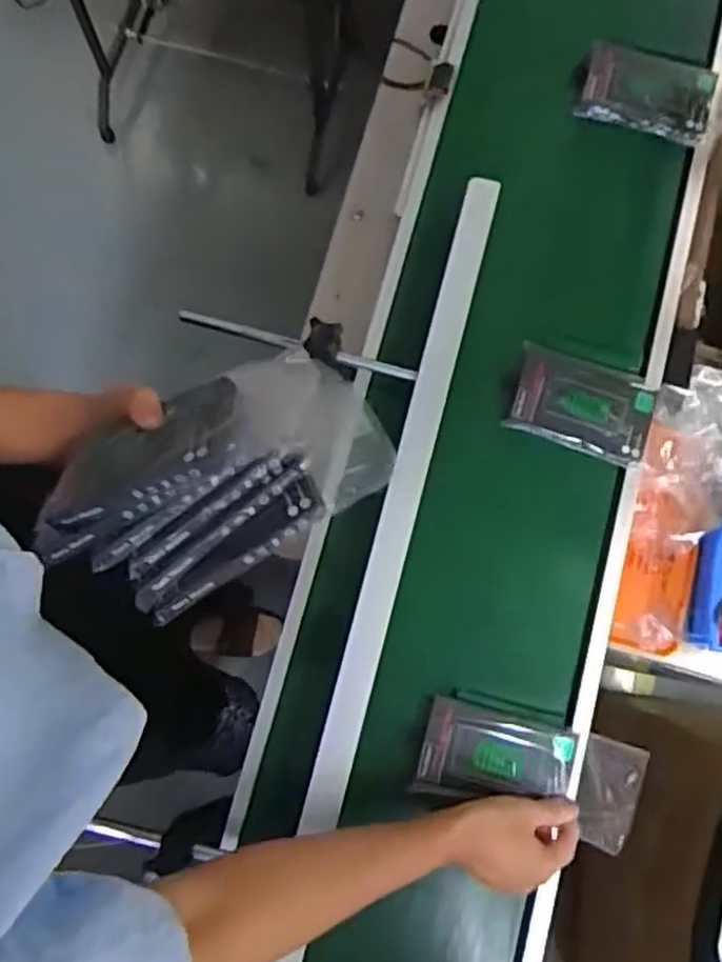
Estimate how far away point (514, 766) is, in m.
0.629
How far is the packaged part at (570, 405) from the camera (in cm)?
73.0
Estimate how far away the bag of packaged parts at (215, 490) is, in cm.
47.3
